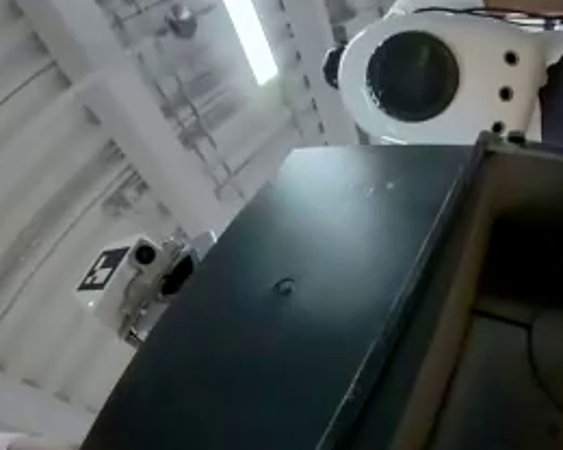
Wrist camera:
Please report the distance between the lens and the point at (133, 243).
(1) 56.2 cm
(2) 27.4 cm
2
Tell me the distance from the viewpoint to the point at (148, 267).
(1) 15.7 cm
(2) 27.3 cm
2
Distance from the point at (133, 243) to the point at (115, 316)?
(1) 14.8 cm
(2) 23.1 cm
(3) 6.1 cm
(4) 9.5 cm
3
